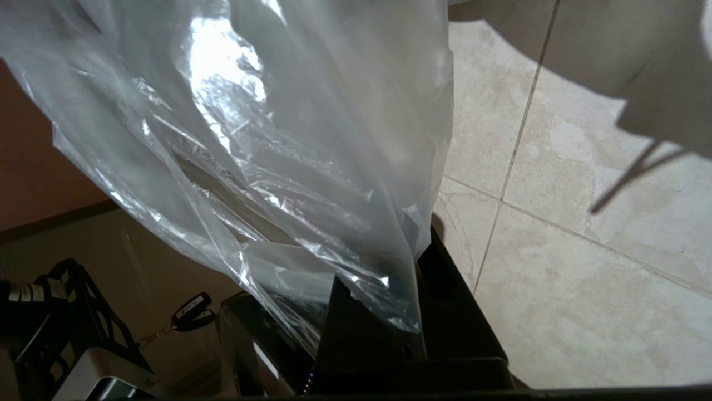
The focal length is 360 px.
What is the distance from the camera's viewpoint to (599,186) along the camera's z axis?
0.323 metres

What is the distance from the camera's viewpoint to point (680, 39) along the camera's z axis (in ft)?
0.831

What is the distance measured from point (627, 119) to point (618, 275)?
5.80 inches

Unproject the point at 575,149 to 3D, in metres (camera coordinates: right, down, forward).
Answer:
(0.203, -0.048, 0.327)

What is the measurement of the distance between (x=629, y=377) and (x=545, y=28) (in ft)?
1.168

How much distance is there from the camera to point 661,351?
333 mm

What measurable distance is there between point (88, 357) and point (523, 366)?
52.5cm

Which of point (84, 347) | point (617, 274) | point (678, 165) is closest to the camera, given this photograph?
point (678, 165)

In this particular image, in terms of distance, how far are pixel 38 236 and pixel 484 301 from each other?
29.78 inches

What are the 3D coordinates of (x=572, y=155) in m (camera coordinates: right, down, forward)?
(0.202, -0.043, 0.331)

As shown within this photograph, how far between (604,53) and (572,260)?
197 millimetres

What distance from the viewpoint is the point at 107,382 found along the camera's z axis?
0.390m

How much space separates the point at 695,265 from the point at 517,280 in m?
0.164

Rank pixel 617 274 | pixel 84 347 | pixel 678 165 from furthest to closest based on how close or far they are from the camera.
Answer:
pixel 84 347, pixel 617 274, pixel 678 165

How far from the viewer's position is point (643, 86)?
0.277 m

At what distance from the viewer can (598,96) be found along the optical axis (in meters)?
0.300

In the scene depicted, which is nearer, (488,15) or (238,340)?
(488,15)

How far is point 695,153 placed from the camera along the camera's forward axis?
0.268 m

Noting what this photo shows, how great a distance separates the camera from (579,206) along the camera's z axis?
342 millimetres

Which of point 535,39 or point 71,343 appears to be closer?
point 535,39

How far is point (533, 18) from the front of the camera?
1.034ft

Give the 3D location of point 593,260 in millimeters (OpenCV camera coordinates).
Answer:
(235, 57, 351)

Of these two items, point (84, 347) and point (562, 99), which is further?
point (84, 347)
